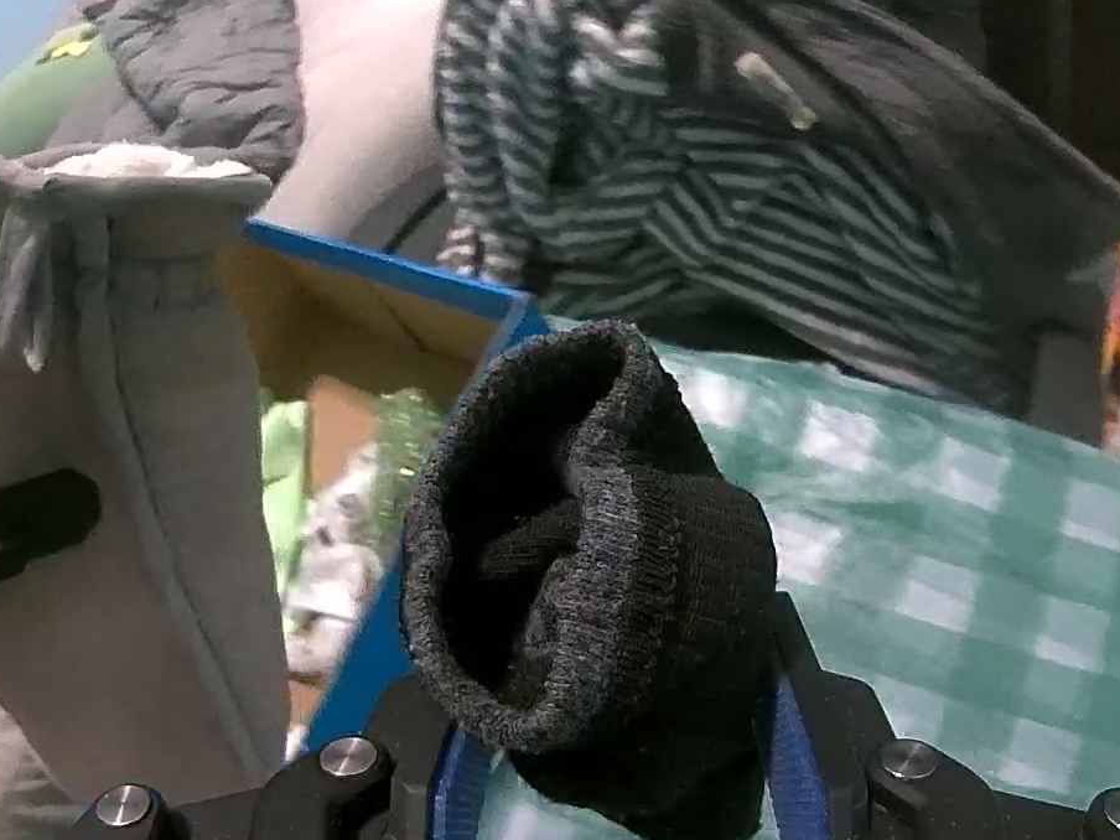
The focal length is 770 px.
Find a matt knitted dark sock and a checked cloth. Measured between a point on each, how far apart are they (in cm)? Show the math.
Matt knitted dark sock: pixel (582, 564), depth ≈ 8.3 cm
Checked cloth: pixel (1090, 611), depth ≈ 31.0 cm
Difference in the image plane ≈ 23.9 cm
Depth difference = 31.0 - 8.3 = 22.7 cm
Distance = √(difference in the image plane² + depth difference²) = √(23.9² + 22.7²) = 33.0 cm
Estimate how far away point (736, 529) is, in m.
0.10
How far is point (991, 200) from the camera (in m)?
0.41
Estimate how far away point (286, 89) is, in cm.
103.1
